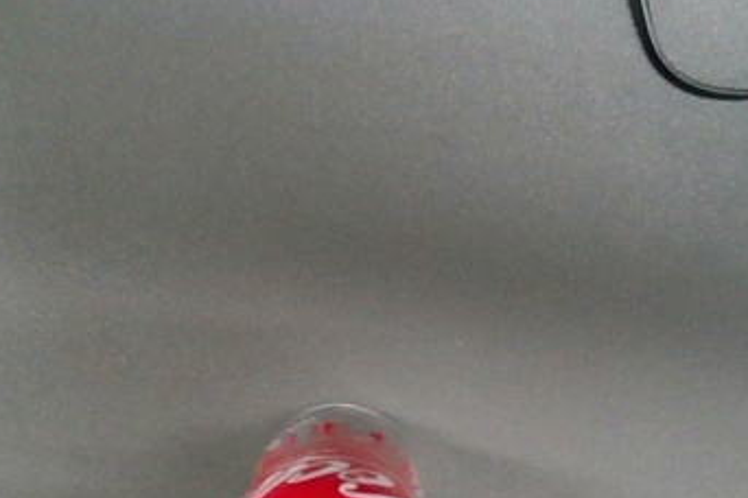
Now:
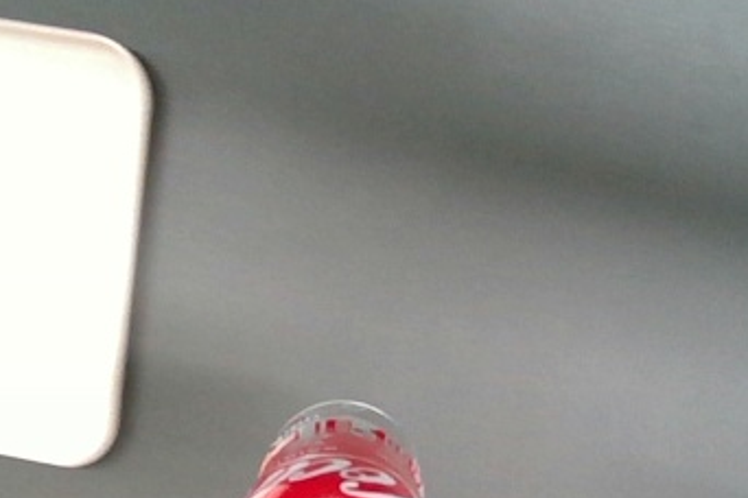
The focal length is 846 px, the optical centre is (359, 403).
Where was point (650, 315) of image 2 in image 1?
hidden
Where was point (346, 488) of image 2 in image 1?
moved
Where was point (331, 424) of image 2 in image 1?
moved
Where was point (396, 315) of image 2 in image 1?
out of view
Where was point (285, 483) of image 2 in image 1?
moved
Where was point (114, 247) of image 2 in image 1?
out of view
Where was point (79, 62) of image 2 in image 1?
out of view
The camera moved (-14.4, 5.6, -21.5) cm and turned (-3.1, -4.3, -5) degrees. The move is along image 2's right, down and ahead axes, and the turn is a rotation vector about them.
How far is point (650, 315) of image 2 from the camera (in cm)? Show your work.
In image 1: hidden, so can't triangulate
Depth by eye ≈ 49.6 cm
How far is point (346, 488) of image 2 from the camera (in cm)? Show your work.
In image 1: it moved, so can't triangulate
Depth by eye ≈ 16.8 cm
